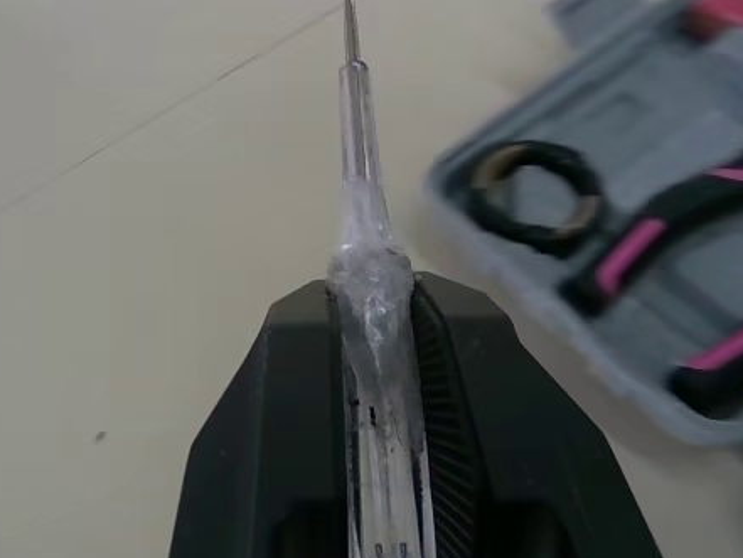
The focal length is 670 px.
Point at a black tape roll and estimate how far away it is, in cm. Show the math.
Location: (558, 159)
Opposite edges: (473, 168), (600, 217)
Size in pixels = sqrt((600 - 473)^2 + (217 - 168)^2) = 136 px
Actual size: about 4.3 cm
Depth = focal length * actual size / size in pixels = 670 * 4.3 / 136 = 21.2 cm
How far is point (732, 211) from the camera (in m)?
0.197
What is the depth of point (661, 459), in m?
0.169
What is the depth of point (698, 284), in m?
0.188
